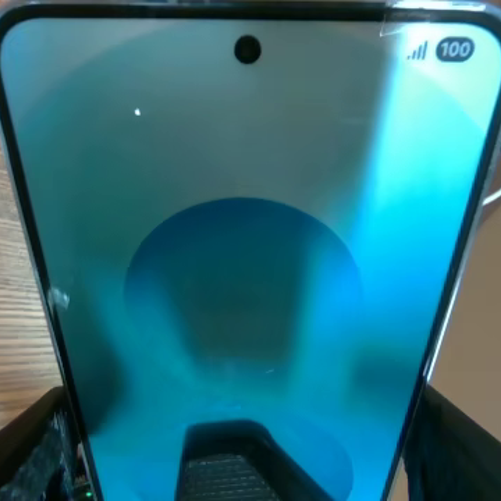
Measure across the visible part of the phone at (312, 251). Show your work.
Actual size ≈ 7.2 cm
Edges: (31, 251), (465, 251)
Size in the image = 465 − 31 = 434 px
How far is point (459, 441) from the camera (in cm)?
6.8
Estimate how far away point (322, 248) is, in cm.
7.4
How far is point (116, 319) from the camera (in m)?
0.081
